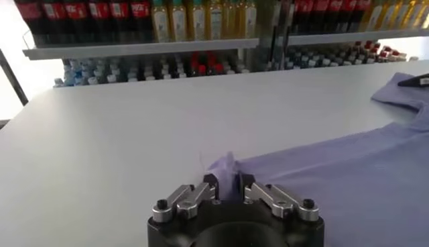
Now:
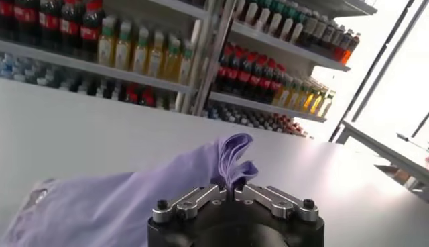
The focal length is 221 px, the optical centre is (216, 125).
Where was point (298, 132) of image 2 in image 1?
[396, 57]
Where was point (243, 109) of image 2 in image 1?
[319, 47]
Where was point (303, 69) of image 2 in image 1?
out of view
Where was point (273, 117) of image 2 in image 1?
[355, 48]
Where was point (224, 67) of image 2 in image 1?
[296, 0]
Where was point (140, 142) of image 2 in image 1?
[288, 120]
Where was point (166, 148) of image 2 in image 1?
[323, 120]
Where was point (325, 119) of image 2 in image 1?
out of view
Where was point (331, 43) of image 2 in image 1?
out of view
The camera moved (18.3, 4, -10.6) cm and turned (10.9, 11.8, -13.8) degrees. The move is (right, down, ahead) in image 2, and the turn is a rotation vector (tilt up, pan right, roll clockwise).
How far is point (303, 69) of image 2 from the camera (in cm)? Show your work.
Match in image 1: out of view, so can't triangulate
Depth by eye ≈ 172.0 cm
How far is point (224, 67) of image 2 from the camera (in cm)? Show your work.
Match in image 1: (296, 0)
Lens distortion: small
Corrected for the turn = (296, 0) rotated by (-10.9, -11.8, 13.8) degrees = (263, 70)
Shift in x = 263 − 224 = 39 px
Pixels from centre = 263 − 216 = 47 px
Depth = (focal length × move right − pixels from centre × move ahead) / shift = (221 × 18.3 − 47 × (-10.6)) / 39 = (4044.3 − (-498.2)) / 39 = 4542.5 / 39 = 116.5 cm
